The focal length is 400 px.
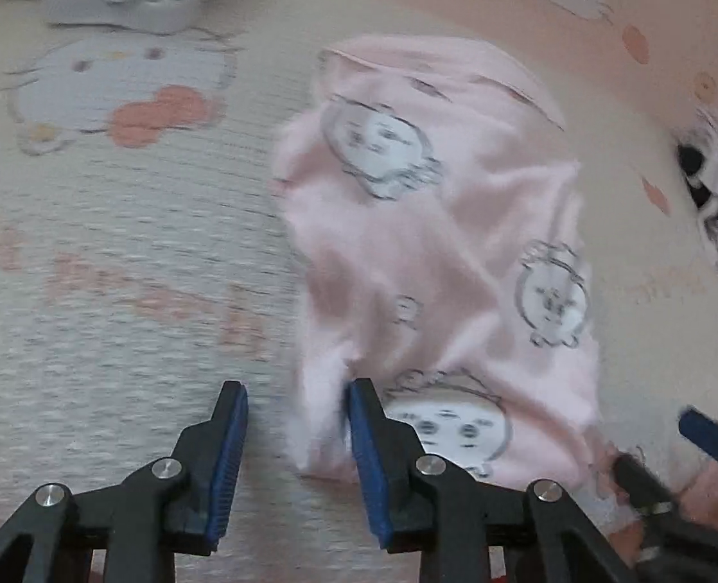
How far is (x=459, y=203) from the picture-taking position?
0.132m

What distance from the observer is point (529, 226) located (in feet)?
0.478

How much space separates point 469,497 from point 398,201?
92 millimetres

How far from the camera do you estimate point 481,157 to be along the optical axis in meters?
0.139

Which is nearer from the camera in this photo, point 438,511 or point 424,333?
point 438,511

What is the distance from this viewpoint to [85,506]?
0.187ft

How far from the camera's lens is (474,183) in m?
0.135

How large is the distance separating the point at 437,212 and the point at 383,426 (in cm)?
7.2

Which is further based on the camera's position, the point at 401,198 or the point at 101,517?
the point at 401,198

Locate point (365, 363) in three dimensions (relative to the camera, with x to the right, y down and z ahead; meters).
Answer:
(0.002, 0.022, 0.118)

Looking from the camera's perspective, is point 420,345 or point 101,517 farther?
point 420,345

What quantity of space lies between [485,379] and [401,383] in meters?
0.029

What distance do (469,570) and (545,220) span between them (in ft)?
0.439

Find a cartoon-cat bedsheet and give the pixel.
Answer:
[108, 264]

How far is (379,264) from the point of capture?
0.122 meters

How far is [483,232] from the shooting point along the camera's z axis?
13.8 cm

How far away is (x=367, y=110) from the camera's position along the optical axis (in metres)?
0.138

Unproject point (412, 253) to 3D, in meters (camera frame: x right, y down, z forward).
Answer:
(0.017, -0.012, 0.125)
